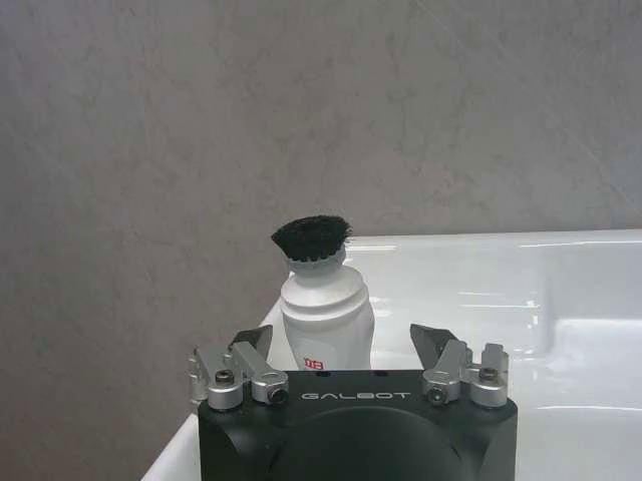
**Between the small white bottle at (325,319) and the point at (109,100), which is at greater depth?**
The point at (109,100) sits farther back.

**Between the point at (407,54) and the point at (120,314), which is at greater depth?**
The point at (120,314) sits farther back.

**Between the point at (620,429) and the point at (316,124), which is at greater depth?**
The point at (316,124) sits farther back.

